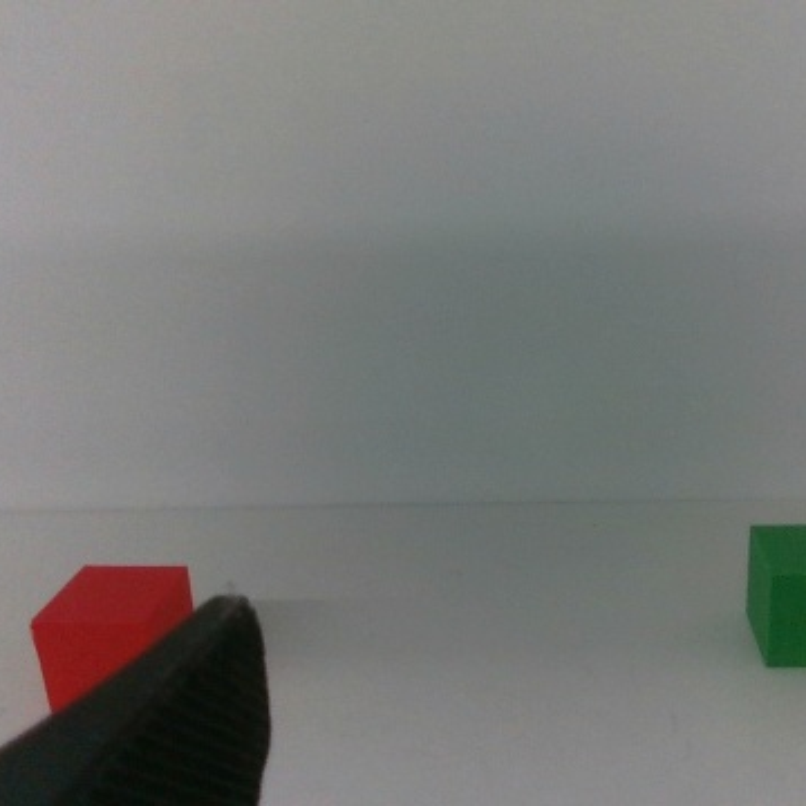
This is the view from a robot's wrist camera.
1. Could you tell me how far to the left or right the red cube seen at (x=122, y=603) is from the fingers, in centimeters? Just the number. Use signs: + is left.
+18.3
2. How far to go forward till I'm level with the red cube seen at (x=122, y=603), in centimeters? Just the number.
28.5
